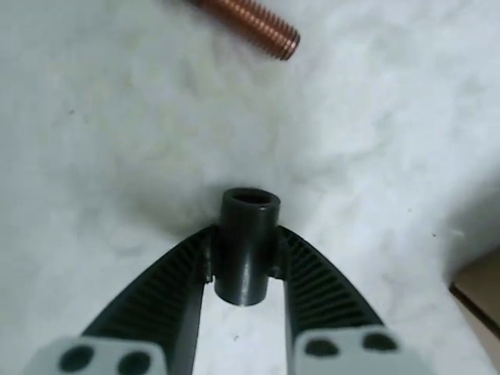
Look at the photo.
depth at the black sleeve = 113mm
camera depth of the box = 128mm
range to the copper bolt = 98mm
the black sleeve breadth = 21mm
